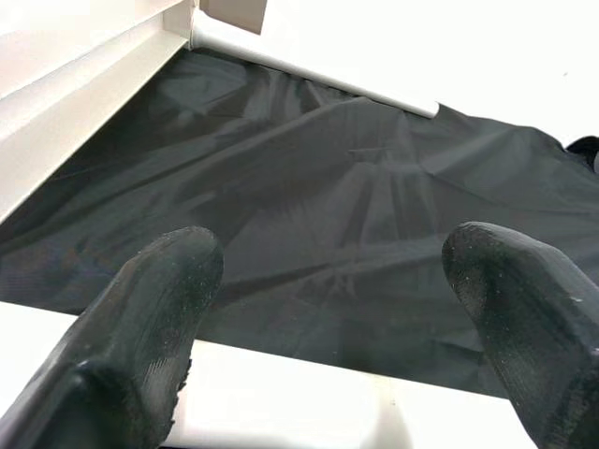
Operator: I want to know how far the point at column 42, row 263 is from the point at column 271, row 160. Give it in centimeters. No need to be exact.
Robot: I get 20 centimeters.
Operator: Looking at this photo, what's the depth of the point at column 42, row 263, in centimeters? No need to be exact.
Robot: I'd estimate 19 centimeters.
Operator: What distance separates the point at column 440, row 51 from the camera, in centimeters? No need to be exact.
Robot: It's 63 centimeters away.
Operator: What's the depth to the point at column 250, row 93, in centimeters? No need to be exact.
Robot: The point at column 250, row 93 sits about 46 centimeters away.
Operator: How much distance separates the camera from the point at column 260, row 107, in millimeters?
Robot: Estimated at 437 millimeters.
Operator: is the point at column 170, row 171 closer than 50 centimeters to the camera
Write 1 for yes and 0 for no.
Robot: 1
